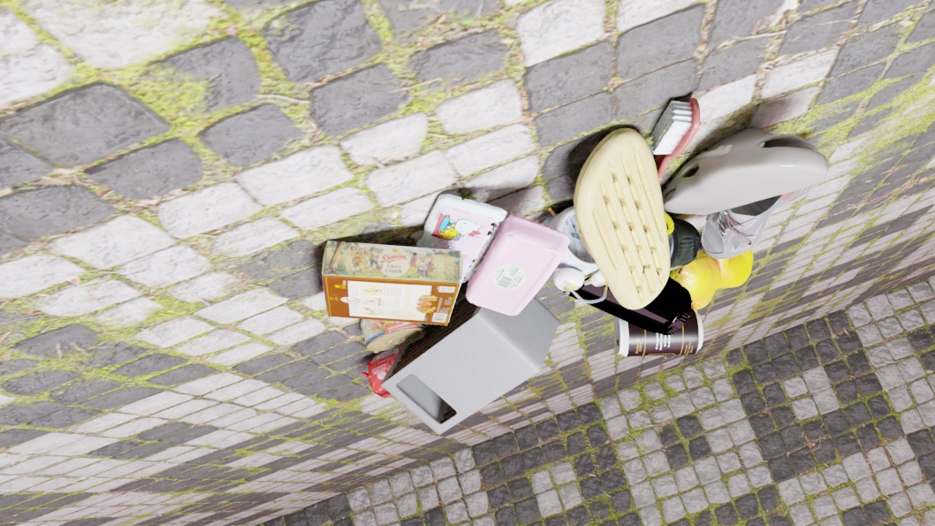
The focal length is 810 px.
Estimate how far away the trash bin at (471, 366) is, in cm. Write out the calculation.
Edges: (409, 409), (541, 303)
Actual span parallel to the image plane: about 24.2 cm
Apparent span = sqrt((541 - 409)^2 + (409 - 303)^2) = 169 px
Distance from the camera = focal length * actual span / apparent span = 810 * 24.2 / 169 = 116.0 cm
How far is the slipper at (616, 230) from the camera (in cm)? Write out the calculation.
Edges: (609, 132), (640, 309)
Actual span parallel to the image plane: about 20.4 cm
Apparent span = sqrt((640 - 609)^2 + (309 - 132)^2) = 180 px
Distance from the camera = focal length * actual span / apparent span = 810 * 20.4 / 180 = 91.8 cm
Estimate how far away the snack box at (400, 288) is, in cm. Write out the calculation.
Edges: (321, 274), (461, 286)
Actual span parallel to the image plane: about 15.8 cm
Apparent span = sqrt((461 - 321)^2 + (286 - 274)^2) = 141 px
Distance from the camera = focal length * actual span / apparent span = 810 * 15.8 / 141 = 90.8 cm
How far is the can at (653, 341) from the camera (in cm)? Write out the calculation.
Edges: (615, 339), (703, 331)
Actual span parallel to the image plane: about 13.8 cm
Apparent span = sqrt((703 - 615)^2 + (339 - 331)^2) = 88 px
Distance from the camera = focal length * actual span / apparent span = 810 * 13.8 / 88 = 127.0 cm
